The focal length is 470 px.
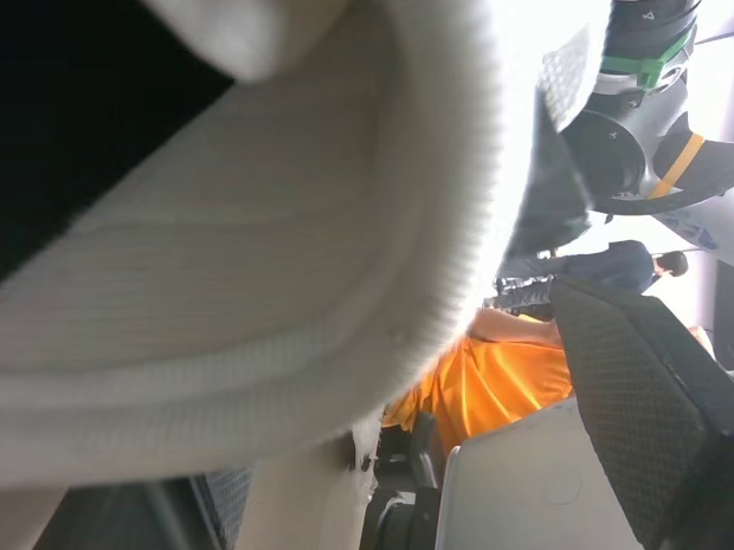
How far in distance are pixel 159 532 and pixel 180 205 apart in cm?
4.6

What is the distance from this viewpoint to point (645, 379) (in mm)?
68

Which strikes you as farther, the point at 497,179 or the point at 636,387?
the point at 636,387

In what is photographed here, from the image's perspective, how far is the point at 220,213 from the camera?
66 millimetres

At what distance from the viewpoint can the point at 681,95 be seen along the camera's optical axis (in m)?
0.241

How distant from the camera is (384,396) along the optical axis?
0.061m

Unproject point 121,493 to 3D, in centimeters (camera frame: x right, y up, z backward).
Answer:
(-3.3, -2.9, -6.2)

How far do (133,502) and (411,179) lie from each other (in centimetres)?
5.6

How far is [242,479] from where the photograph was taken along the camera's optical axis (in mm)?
79

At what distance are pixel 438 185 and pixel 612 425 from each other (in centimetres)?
5.3

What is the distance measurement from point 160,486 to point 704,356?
3.09 inches

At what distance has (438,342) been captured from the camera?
5.8 cm

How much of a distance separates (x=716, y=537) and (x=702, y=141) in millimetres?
269

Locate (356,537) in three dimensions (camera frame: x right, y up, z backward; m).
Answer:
(-0.004, -0.096, -0.170)

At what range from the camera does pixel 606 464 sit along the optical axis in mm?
77

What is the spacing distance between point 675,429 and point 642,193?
25.1cm

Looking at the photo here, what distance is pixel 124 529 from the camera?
0.061 metres

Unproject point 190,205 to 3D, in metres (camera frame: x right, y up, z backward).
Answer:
(-0.025, 0.010, -0.067)

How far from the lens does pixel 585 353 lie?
0.086 metres

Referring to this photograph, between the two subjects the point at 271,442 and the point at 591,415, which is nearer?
the point at 271,442

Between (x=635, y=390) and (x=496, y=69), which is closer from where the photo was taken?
(x=496, y=69)
